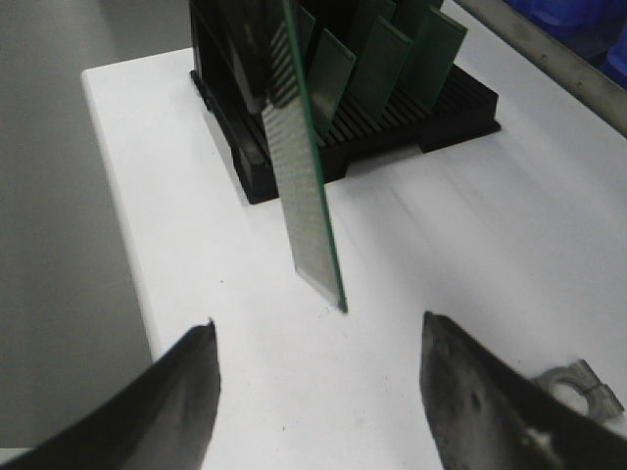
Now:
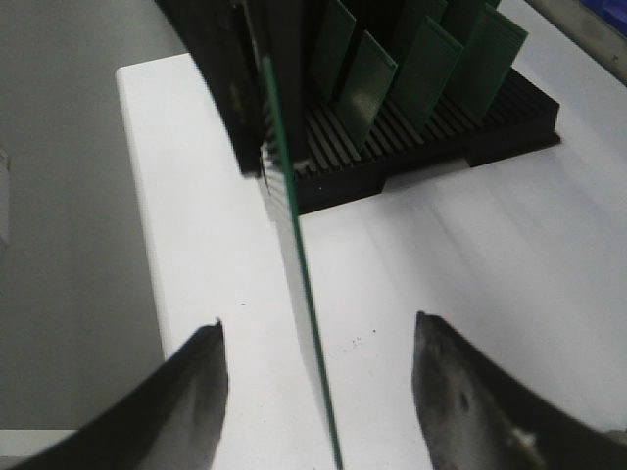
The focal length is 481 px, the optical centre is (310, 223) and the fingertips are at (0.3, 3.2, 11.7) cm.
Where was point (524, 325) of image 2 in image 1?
[479, 286]
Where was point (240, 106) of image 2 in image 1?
[253, 40]
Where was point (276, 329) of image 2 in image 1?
[255, 302]
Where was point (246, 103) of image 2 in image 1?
[257, 38]
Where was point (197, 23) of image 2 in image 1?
out of view
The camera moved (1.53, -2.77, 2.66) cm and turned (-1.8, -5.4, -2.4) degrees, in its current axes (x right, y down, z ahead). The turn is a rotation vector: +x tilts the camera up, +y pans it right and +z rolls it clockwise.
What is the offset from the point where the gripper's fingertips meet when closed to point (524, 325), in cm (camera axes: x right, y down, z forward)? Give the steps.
Same point in image 1: (479, 286)
Lens distortion: small
With the camera's turn undone = (479, 286) rotated by (1.8, 5.4, 2.4) degrees = (528, 281)
Disparity in y = 281 - 325 = -44 px
Pixels from centre = 281 - 223 = 58 px
Depth = (focal length * move down - pixels from centre * move ahead) / disparity = (481 * (-2.77) - 58 * 2.66) / (-44) = (-1332.37 - 154.28) / (-44) = -1486.65 / (-44) = 33.8 cm
Right of the camera ≈ 14.9 cm
Down from the camera ≈ 7.0 cm
Offset = (right, down, depth) - fingertips = (14.9, 7.0, 33.8) - (0.3, 3.2, 11.7) = (14.6, 3.8, 22.1) cm
Between the fingers? no
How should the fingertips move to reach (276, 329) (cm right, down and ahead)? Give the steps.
Same point in image 1: (255, 302)
Lens distortion: small
With the camera's turn undone = (255, 302) rotated by (1.8, 5.4, 2.4) degrees = (298, 285)
Disparity in y = 285 - 329 = -44 px
Pixels from centre = 285 - 223 = 62 px
Depth = (focal length * move down - pixels from centre * move ahead) / disparity = (481 * (-2.77) - 62 * 2.66) / (-44) = (-1332.37 - 164.92) / (-44) = -1497.29 / (-44) = 34.0 cm
Right of the camera = (x - centre x) * depth / focal length = (276 - 310) * 34.0 / 481 = -2.4 cm
Down from the camera = (y - centre y) * depth / focal length = (329 - 223) * 34.0 / 481 = 7.5 cm
Offset = (right, down, depth) - fingertips = (-2.4, 7.5, 34.0) - (0.3, 3.2, 11.7) = (-2.7, 4.3, 22.3) cm
Between the fingers? no
